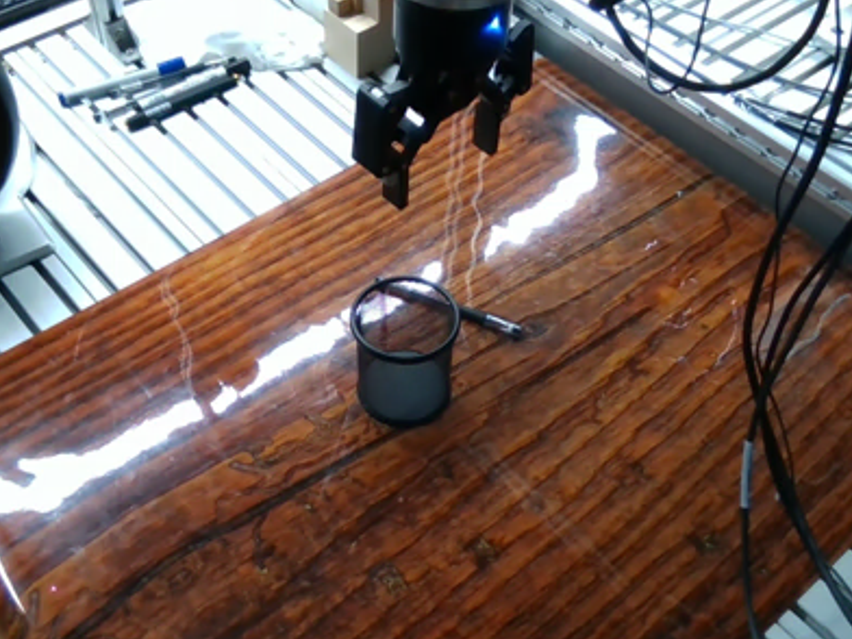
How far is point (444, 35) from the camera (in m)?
0.61
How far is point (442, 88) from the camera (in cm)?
65.9
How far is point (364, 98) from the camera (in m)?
0.64
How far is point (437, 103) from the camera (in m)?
0.66
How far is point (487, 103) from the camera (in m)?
0.73
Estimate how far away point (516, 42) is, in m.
0.69
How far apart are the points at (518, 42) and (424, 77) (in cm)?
8.9
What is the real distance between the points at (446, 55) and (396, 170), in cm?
9.6
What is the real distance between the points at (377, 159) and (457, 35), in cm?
9.7
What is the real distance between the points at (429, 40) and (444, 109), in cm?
6.0
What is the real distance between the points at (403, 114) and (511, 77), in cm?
9.7
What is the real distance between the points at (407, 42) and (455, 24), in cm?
3.7
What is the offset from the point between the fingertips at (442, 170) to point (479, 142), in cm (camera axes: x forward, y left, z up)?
1.8, -2.9, 2.5
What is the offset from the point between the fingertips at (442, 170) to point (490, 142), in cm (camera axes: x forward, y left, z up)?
0.8, -3.6, 2.3
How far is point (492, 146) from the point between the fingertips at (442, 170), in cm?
4.3
